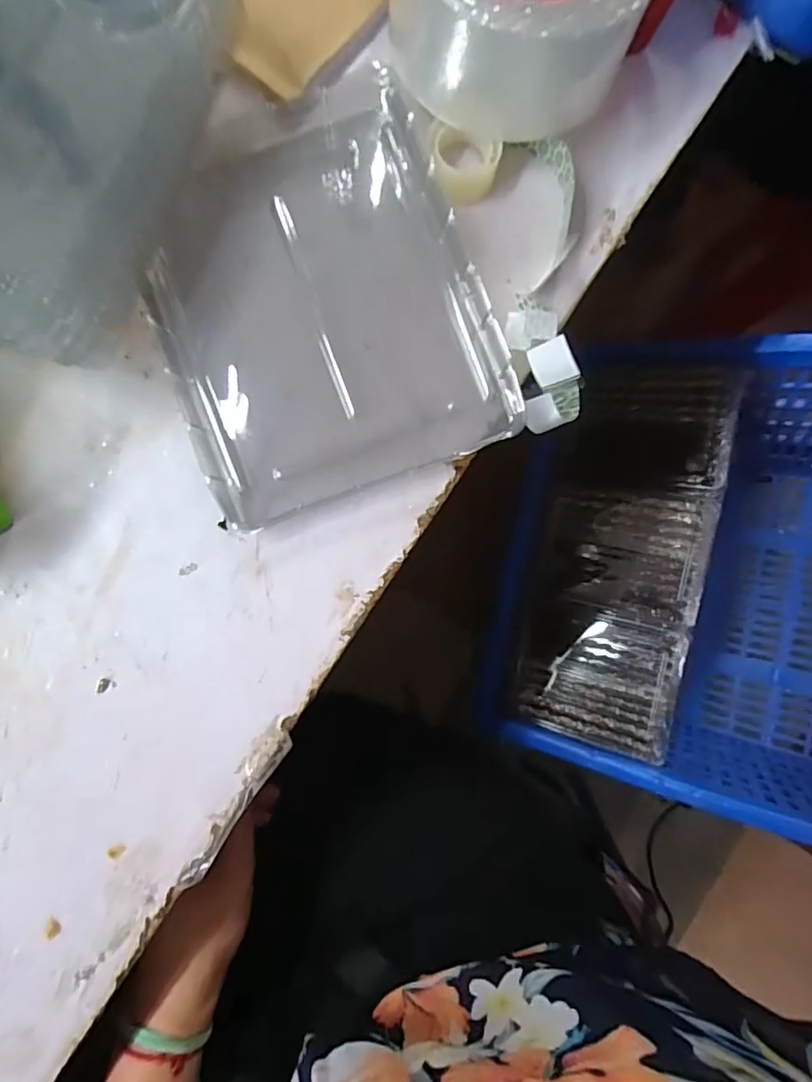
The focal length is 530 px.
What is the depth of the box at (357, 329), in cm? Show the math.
Opposite edges: (257, 137), (380, 482)
Physical size: about 17.4 cm
Size in the image = sqrt((380 - 257)^2 + (482 - 137)^2) = 366 px
Depth = focal length * physical size / size in the image = 530 * 17.4 / 366 = 25.2 cm
